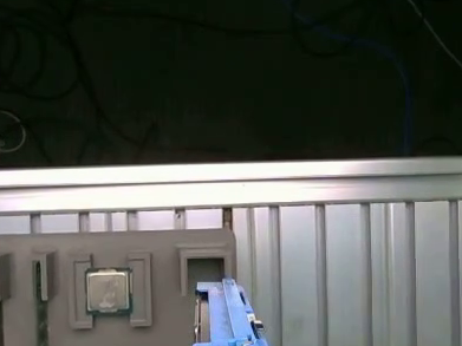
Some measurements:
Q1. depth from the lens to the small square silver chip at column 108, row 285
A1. 37.0 centimetres

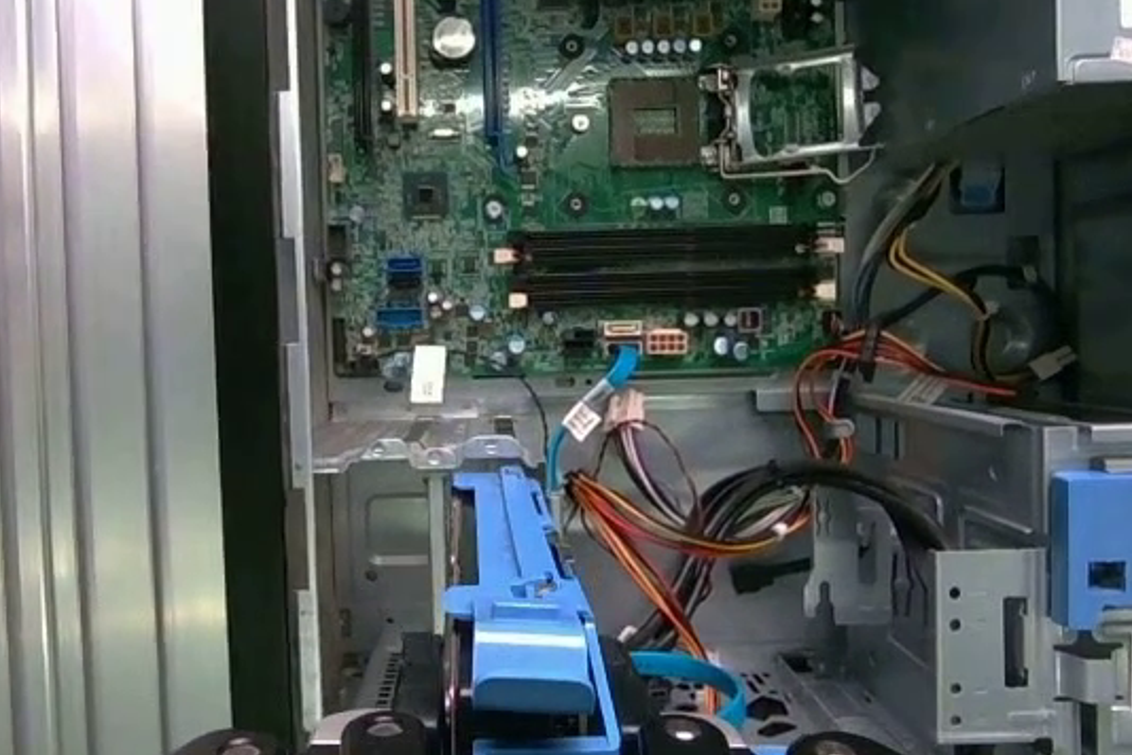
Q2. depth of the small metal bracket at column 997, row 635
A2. 25.6 centimetres

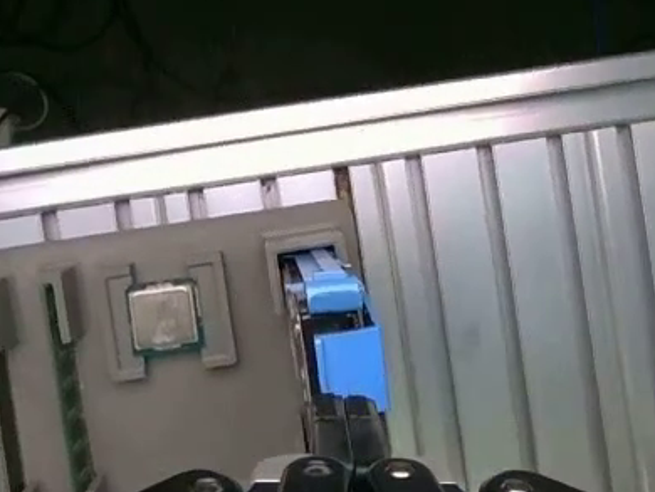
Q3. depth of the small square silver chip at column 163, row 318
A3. 33.7 centimetres

